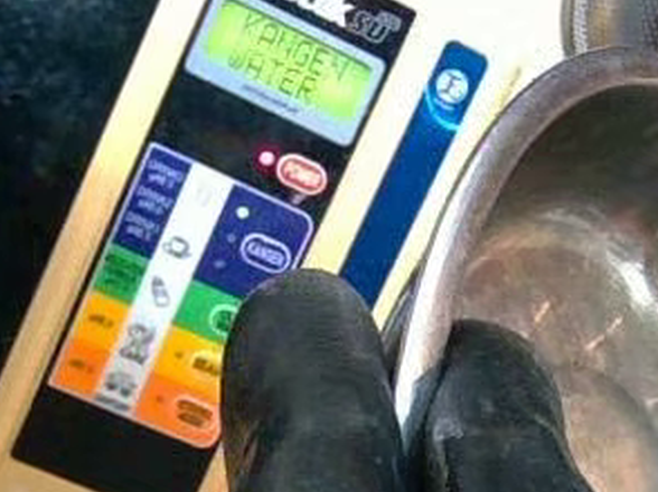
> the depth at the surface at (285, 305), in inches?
The surface at (285, 305) sits about 3.8 inches away.
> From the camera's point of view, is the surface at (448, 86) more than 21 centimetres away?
yep
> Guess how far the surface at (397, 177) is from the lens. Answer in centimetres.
Roughly 35.0 centimetres from the viewpoint.
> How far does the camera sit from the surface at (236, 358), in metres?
Its depth is about 0.098 metres.
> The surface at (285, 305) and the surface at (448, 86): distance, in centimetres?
Somewhere around 26.6 centimetres.
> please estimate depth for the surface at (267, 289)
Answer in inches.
Roughly 4.1 inches.
